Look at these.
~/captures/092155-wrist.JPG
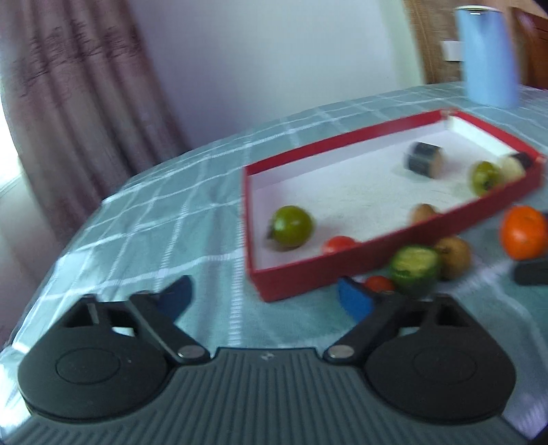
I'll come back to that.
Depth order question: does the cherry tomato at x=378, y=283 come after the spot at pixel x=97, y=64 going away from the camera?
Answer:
no
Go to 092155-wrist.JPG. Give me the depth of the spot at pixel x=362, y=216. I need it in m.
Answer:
around 0.217 metres
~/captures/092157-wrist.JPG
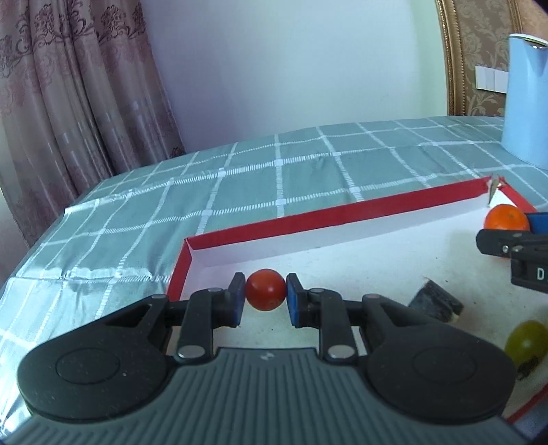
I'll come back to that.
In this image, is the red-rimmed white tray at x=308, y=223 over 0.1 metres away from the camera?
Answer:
yes
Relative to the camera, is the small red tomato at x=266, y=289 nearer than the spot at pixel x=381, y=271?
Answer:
yes
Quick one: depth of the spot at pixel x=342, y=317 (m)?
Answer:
around 0.079 metres
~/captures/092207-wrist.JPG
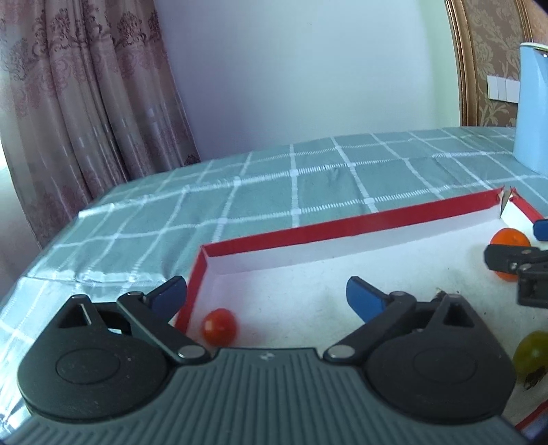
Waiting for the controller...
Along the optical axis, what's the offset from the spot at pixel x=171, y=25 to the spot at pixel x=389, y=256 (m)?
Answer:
around -0.701 metres
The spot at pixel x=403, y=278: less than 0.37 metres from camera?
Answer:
yes
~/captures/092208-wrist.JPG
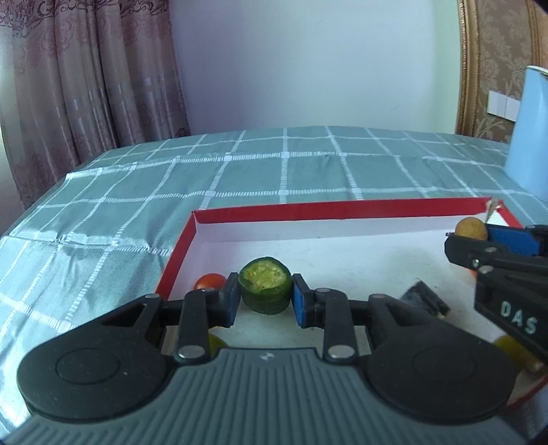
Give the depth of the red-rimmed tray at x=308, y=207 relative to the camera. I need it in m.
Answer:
around 0.216 metres
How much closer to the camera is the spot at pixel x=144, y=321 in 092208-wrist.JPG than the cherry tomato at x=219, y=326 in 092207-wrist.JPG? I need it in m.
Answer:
0.080 metres
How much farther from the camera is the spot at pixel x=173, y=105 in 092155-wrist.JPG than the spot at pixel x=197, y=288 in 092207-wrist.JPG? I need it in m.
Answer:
1.016 metres
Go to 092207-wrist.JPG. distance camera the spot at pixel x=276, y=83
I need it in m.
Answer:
around 0.959 metres
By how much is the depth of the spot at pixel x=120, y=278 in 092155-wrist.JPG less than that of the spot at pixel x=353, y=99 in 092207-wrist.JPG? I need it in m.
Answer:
0.637 metres
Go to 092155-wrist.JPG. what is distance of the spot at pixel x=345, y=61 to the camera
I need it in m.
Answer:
around 0.931 metres
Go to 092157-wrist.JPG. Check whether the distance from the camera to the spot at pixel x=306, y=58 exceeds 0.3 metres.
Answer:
yes
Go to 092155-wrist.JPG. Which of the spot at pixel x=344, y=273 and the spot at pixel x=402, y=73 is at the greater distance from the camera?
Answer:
the spot at pixel x=402, y=73
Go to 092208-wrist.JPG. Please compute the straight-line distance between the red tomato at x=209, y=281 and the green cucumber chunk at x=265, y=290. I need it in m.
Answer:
around 0.052 metres
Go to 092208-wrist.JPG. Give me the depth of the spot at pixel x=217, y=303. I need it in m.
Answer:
around 0.099 metres
